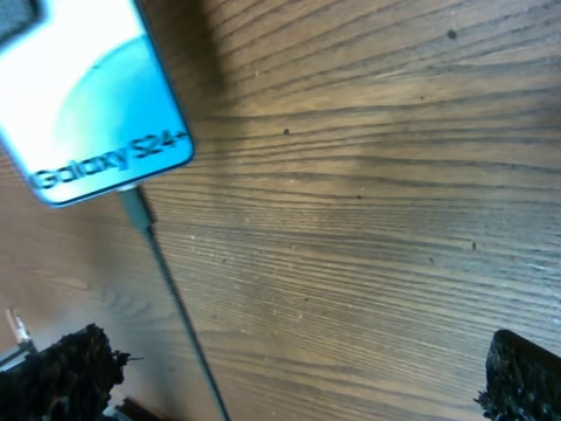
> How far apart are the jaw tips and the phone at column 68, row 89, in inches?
5.5 inches
